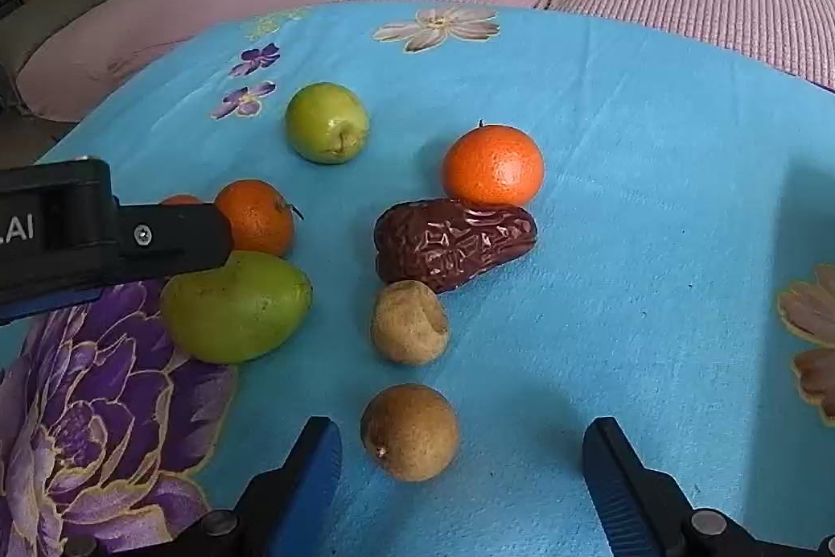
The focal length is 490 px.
The brown round fruit or the large date, farther from camera?
large date
gripper aperture needed for the brown round fruit in mm?
23
Depth reading at the worktop in mm?
170
